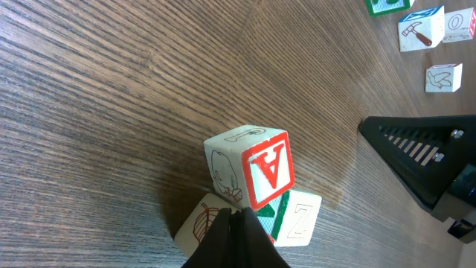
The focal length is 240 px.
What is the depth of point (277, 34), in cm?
14.2
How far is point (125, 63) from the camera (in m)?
0.094
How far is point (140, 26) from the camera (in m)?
0.096
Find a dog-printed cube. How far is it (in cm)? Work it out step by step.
Position in the image: (443, 74)
Endpoints: (444, 65), (444, 91)
Size in the image = 91 - 65 = 26 px
Actual size ≈ 3.3 cm
Distance = focal length × actual size / size in the image = 240 × 3.3 / 26 = 30.5 cm
